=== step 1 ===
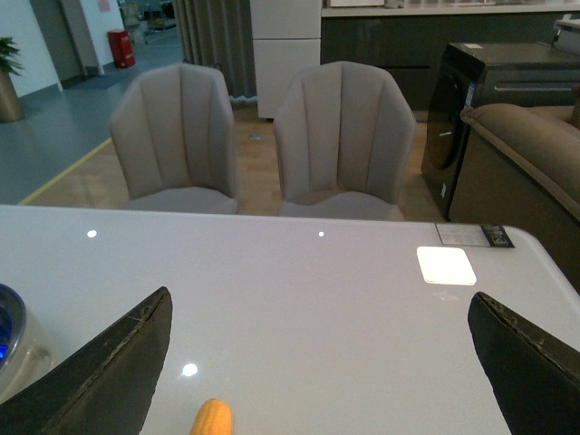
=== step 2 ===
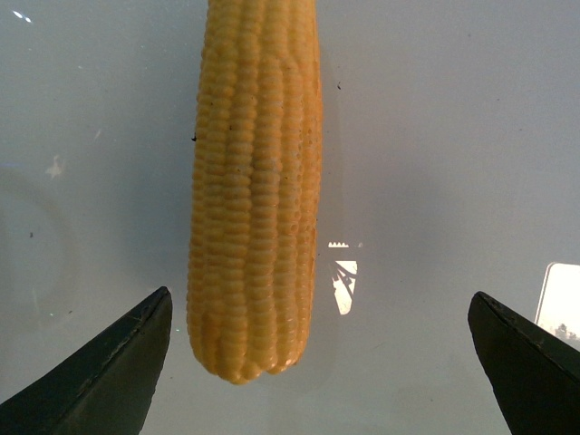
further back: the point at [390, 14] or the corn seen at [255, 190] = the point at [390, 14]
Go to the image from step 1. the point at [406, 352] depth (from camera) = 50.1 cm
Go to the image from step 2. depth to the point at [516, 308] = 17.5 cm
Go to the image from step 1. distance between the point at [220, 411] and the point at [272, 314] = 19.7 cm
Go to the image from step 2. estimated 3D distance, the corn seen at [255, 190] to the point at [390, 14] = 10.8 cm
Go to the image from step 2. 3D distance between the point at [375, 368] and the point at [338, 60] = 14.8 cm
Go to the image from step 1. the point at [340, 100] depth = 112.0 cm
